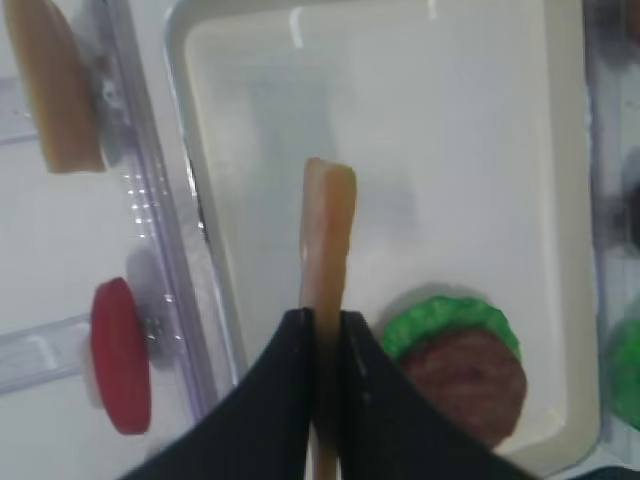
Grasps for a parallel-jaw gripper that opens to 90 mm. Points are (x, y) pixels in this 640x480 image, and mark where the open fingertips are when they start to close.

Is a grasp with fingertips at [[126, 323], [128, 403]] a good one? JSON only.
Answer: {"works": false, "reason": "too_narrow"}

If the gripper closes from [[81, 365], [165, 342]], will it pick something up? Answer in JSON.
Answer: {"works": true}

